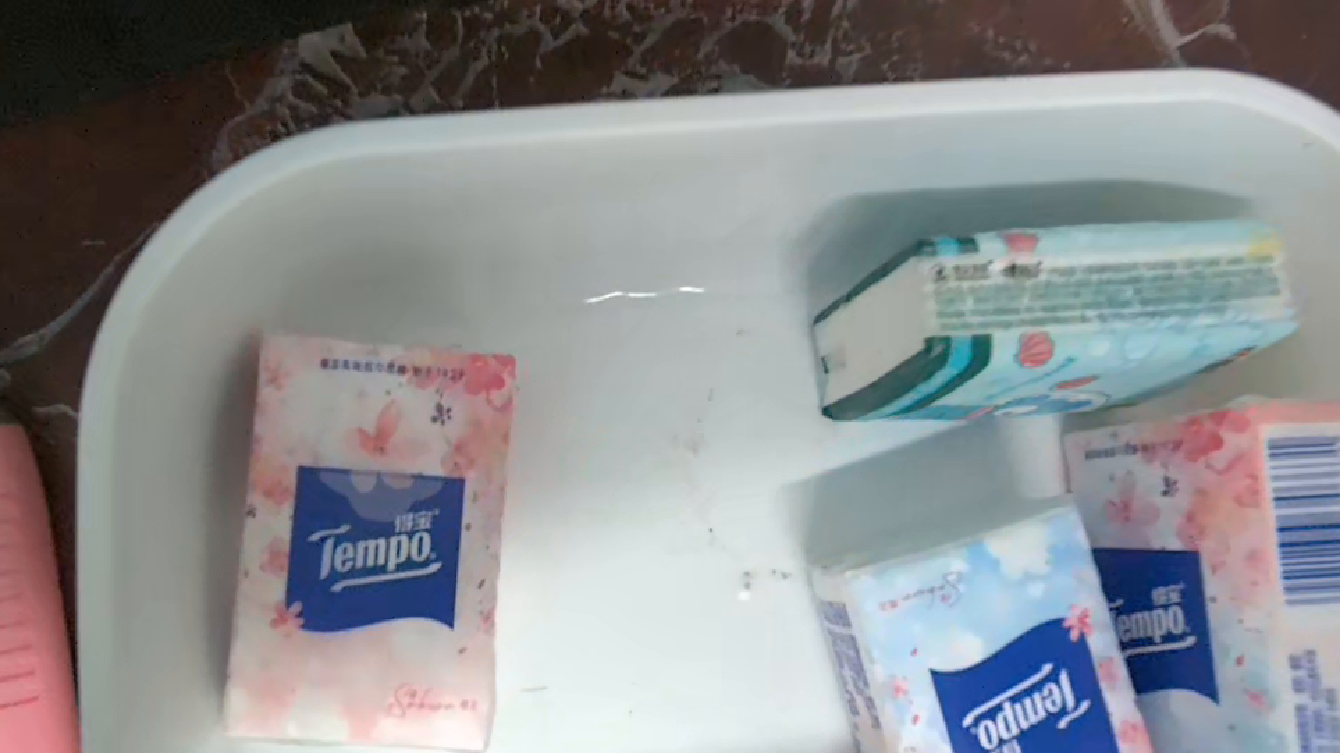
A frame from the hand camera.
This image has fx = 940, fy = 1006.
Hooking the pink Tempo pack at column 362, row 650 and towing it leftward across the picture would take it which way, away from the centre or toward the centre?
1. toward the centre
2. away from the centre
2
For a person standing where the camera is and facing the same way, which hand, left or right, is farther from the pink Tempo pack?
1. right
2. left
1
